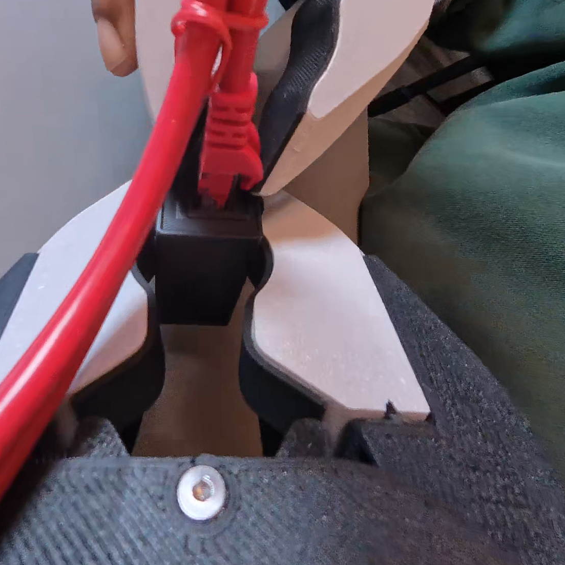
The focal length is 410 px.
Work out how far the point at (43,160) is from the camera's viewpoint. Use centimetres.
13.0

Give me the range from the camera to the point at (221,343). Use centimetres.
18.5

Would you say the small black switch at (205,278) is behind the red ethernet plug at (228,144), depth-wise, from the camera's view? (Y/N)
Y

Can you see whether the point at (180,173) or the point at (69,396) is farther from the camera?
point at (180,173)

